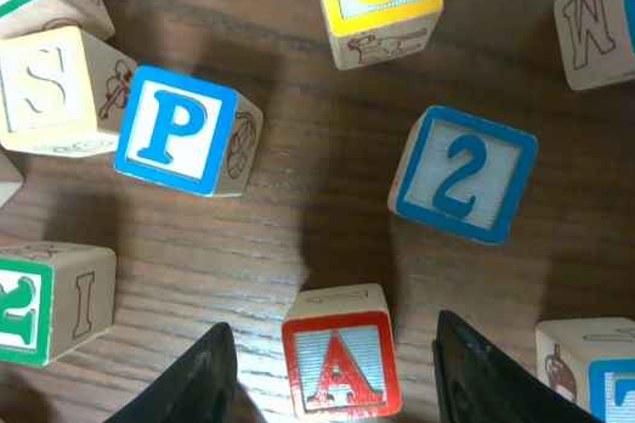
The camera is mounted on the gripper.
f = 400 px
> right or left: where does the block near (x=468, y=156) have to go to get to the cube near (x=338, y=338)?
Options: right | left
left
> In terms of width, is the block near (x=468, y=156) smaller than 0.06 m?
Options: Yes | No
Yes
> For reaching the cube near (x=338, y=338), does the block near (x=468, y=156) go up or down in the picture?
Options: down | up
down
